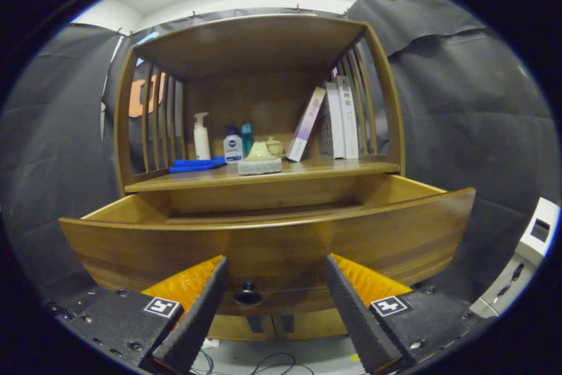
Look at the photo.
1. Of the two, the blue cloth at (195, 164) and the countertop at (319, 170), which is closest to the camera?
the countertop
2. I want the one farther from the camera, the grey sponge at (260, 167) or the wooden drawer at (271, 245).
the grey sponge
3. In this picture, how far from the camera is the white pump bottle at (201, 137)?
about 55.5cm
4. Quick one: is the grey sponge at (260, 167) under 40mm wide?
no
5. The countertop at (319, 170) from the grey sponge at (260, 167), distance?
about 9.9cm
